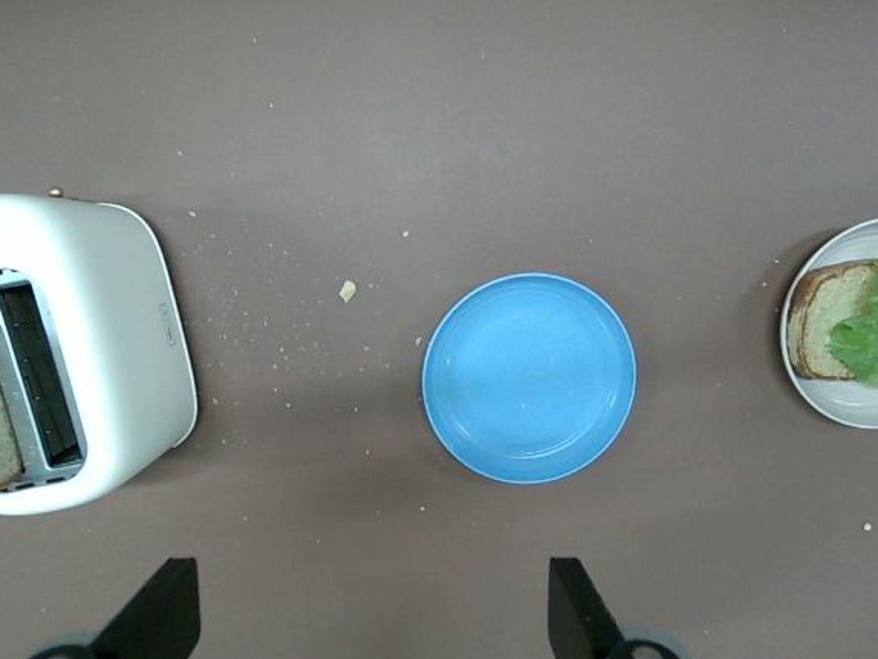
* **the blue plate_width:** 7.8 inches
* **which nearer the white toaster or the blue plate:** the white toaster
